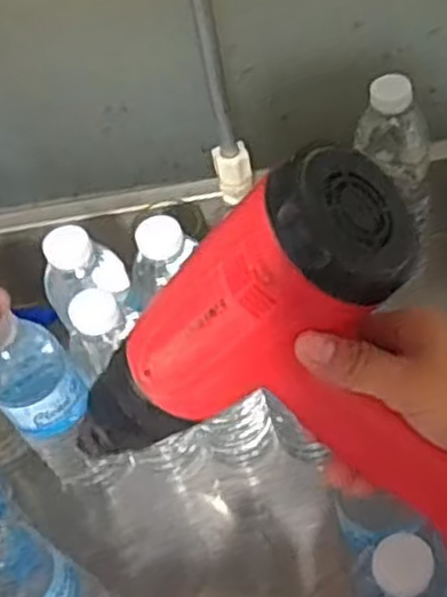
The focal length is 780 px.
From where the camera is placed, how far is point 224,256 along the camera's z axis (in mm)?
331

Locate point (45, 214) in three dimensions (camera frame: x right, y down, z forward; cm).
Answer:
(-15.8, -7.3, 74.4)

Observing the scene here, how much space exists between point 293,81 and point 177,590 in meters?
0.463

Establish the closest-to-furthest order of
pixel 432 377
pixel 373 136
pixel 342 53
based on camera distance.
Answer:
pixel 432 377
pixel 373 136
pixel 342 53

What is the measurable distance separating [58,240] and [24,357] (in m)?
0.082

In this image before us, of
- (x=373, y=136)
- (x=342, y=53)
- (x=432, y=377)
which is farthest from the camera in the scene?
(x=342, y=53)

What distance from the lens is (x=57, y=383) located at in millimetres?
567

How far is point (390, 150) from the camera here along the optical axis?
0.614 meters

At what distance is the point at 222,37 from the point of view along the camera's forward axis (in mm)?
705

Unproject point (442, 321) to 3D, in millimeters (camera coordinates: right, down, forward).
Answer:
(95, 10, 329)

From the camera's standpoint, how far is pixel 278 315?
1.052ft

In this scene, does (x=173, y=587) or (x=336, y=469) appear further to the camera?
(x=173, y=587)

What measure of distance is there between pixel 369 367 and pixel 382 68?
48.2cm

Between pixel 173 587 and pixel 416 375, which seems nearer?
pixel 416 375

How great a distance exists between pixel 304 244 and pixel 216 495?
0.417m

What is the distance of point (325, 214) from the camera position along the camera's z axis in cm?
30.3

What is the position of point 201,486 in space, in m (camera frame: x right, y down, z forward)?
(-0.018, 0.164, 0.674)

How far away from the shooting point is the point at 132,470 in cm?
68.0

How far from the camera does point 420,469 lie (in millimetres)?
324

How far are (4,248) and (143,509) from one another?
27.0 centimetres

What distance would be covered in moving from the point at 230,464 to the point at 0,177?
0.367 metres

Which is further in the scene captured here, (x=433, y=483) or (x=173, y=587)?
(x=173, y=587)

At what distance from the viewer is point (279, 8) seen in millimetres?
695
